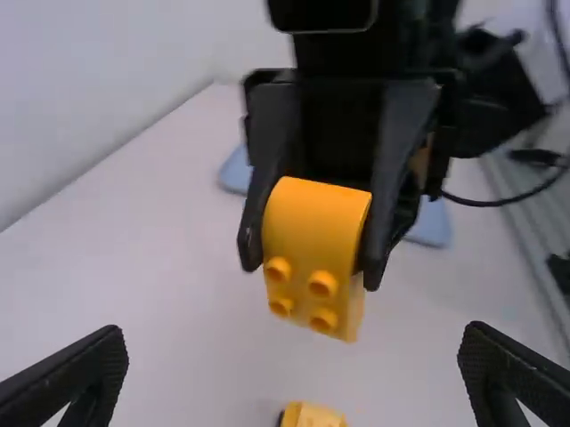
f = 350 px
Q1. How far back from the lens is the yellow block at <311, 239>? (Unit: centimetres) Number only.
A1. 10.3

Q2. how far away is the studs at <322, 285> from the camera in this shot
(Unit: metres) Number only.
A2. 0.103

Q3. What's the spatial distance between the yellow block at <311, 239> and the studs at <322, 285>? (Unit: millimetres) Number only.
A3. 14

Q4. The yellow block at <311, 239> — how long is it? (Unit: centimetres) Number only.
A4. 4.8

